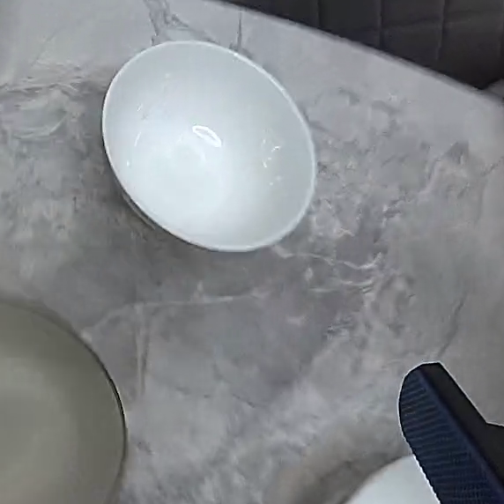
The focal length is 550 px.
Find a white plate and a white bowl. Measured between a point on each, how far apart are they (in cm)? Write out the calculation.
White plate: at (35, 478), depth ≈ 20.8 cm
White bowl: at (206, 139), depth ≈ 33.1 cm
Offset in the image plane ≈ 17.7 cm
Depth offset = 33.1 - 20.8 = 12.3 cm
Total distance = √(offset in the image plane² + depth offset²) = √(17.7² + 12.3²) = 21.6 cm
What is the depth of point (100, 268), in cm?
31.3
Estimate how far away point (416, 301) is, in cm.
40.4
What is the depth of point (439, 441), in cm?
9.2
